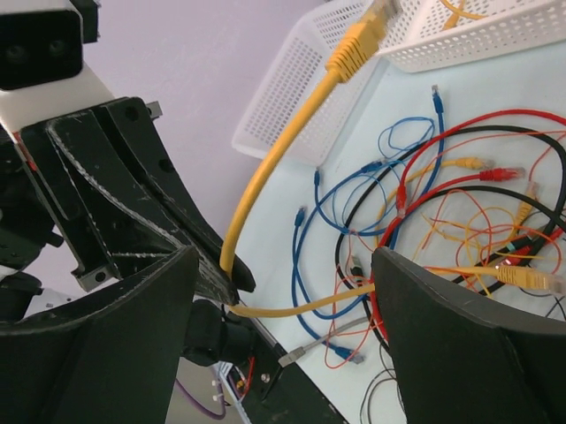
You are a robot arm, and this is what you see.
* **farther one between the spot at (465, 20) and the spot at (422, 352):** spot at (465, 20)
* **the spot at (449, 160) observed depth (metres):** 0.454
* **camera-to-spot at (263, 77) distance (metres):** 0.819
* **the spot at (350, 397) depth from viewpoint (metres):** 0.423
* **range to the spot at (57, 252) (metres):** 0.697
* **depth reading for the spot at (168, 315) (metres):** 0.111
